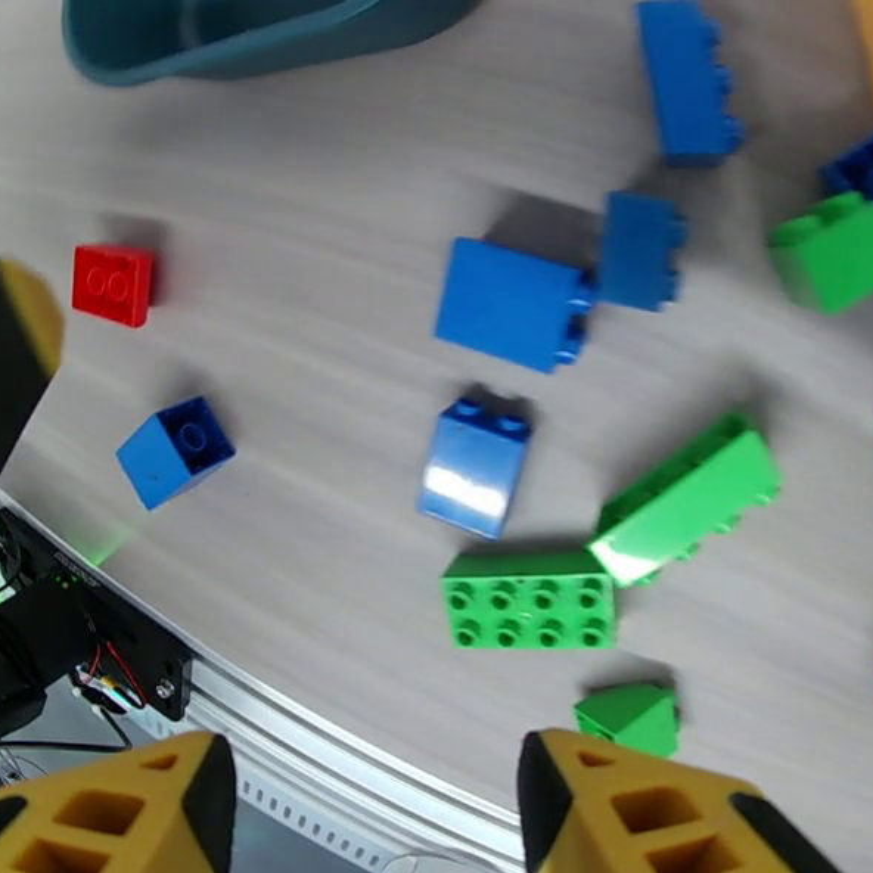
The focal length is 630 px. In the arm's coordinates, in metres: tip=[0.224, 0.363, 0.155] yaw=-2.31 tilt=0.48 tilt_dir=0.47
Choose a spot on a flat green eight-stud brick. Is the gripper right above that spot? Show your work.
Flat green eight-stud brick: pixel (528, 597)
Going straight down, the gripper lands at: (570, 481)
Error right in the image ≈ -0.007 m
Error up in the image ≈ -0.038 m
Image right, in the arm's axes = (cos(yaw), sin(yaw)) = (cos(-2.31), sin(-2.31)) = (-0.674, -0.739)
Image up, in the arm's axes = (-sin(yaw), cos(yaw)) = (0.739, -0.674)
Move = error right × image right + error up × image up = -0.007 × (-0.674, -0.739) + (-0.038) × (0.739, -0.674) = (-0.023, 0.031) m
Goal = tip + move = (0.224, 0.363) + (-0.023, 0.031) = (0.201, 0.394) m
Length of the move = √((-0.023)² + 0.031²) = 0.039 m
Lined up (within 0.02 m)? 0.039 ≥ 0.02, so no
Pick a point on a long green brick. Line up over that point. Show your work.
Long green brick: pixel (686, 499)
Going straight down, the gripper lands at: (570, 481)
Error right in the image ≈ 0.040 m
Error up in the image ≈ 0.011 m, after correcting for the viewing angle (in raw pixels, the point is below the landing spot)
Image right, in the arm's axes = (cos(yaw), sin(yaw)) = (cos(-2.31), sin(-2.31)) = (-0.674, -0.739)
Image up, in the arm's axes = (-sin(yaw), cos(yaw)) = (0.739, -0.674)
Move = error right × image right + error up × image up = 0.040 × (-0.674, -0.739) + 0.011 × (0.739, -0.674) = (-0.019, -0.037) m
Goal = tip + move = (0.224, 0.363) + (-0.019, -0.037) = (0.205, 0.326) m
Length of the move = √((-0.019)² + (-0.037)²) = 0.042 m
Lined up to begin with (within 0.02 m)? 0.042 ≥ 0.02, so no
